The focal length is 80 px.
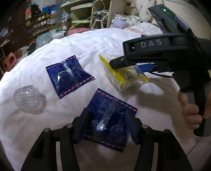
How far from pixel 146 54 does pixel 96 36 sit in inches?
12.85

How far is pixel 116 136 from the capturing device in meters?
0.095

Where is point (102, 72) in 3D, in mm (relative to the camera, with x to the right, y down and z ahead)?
(-8, -36, 167)

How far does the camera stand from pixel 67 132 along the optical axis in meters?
0.063

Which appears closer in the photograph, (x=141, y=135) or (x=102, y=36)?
(x=141, y=135)

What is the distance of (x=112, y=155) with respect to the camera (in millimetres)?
80

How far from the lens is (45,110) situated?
0.102 metres

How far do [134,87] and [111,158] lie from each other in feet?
0.426

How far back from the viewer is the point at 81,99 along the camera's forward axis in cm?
12.5

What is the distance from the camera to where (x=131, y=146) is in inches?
3.51

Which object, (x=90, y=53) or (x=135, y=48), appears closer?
(x=135, y=48)

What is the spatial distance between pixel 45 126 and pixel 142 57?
0.151 metres

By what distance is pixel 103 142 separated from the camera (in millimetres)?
89

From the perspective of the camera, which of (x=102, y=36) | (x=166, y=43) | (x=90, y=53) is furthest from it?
(x=102, y=36)

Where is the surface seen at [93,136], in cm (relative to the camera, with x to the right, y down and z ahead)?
(-1.7, 5.9, 9.3)

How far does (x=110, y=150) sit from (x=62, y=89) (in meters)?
0.121

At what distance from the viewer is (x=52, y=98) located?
117 mm
